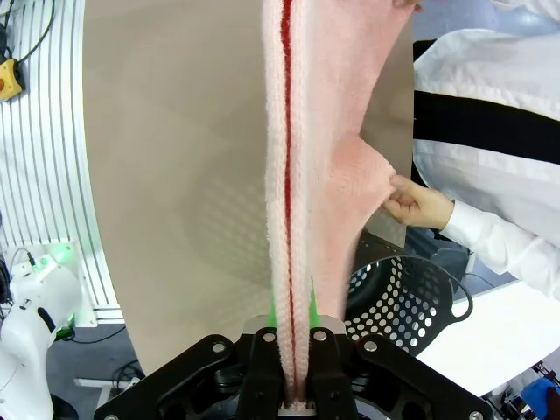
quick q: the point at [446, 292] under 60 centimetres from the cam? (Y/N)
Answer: Y.
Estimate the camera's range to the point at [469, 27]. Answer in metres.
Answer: Roughly 1.376 metres.
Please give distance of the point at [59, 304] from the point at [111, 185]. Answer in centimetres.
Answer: Roughly 32.5 centimetres.
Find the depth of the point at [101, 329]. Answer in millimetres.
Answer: Roughly 1589 millimetres.
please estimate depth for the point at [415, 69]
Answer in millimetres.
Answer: Roughly 536 millimetres.
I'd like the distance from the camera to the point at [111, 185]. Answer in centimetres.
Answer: Roughly 48.6 centimetres.
